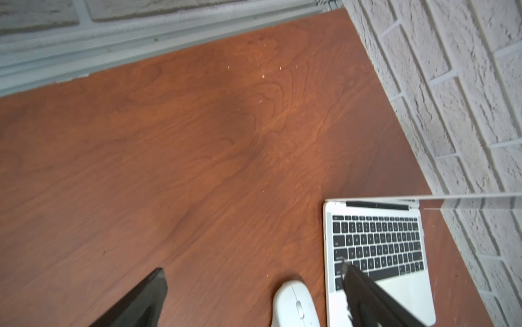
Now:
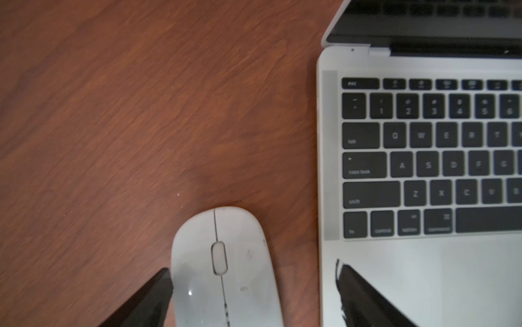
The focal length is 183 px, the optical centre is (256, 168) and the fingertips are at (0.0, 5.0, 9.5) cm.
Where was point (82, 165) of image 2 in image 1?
[219, 262]
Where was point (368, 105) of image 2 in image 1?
[340, 227]
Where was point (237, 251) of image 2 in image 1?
[305, 305]
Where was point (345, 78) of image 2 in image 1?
[333, 215]
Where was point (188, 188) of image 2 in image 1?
[272, 271]
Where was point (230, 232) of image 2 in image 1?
[300, 295]
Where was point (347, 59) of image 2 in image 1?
[333, 207]
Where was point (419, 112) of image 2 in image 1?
[355, 229]
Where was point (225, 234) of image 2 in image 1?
[299, 296]
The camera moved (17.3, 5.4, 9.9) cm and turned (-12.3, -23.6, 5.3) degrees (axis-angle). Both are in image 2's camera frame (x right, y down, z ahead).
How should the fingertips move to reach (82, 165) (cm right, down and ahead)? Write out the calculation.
Same point in image 1: (219, 262)
Lens distortion: small
Corrected for the turn = (219, 262) rotated by (12.3, 23.6, -5.3) degrees = (302, 216)
Shift in x = 302 - 82 = 220 px
Pixels from centre = 302 - 256 = 46 px
Depth = (focal length · move right - pixels from centre · move ahead) / shift = (183 · 17.3 - 46 · 9.9) / 220 = (3165.9 - 455.4) / 220 = 2710.5 / 220 = 12.3 cm
Right of the camera = (x - centre x) · depth / focal length = (82 - 256) · 12.3 / 183 = -11.7 cm
Down from the camera = (y - centre y) · depth / focal length = (165 - 168) · 12.3 / 183 = -0.2 cm
Offset = (right, down, depth) - fingertips = (-11.7, -0.2, 12.3) - (0.0, 5.0, 9.5) = (-11.7, -5.2, 2.8) cm
Would the fingertips close on that exact spot? no
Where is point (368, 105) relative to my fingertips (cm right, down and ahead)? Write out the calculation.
Same point in image 1: (340, 227)
Lens distortion: small
Corrected for the turn = (340, 227) rotated by (12.3, 23.6, -5.3) degrees = (458, 184)
Shift in x = 458 - 368 = 90 px
Pixels from centre = 458 - 256 = 202 px
Depth = (focal length · move right - pixels from centre · move ahead) / shift = (183 · 17.3 - 202 · 9.9) / 90 = (3165.9 - 1999.8) / 90 = 1166.1 / 90 = 13.0 cm
Right of the camera ≈ 8.0 cm
Down from the camera ≈ -4.2 cm
Offset = (right, down, depth) - fingertips = (8.0, -4.2, 13.0) - (0.0, 5.0, 9.5) = (8.0, -9.2, 3.5) cm
Would the fingertips close on that exact spot? no
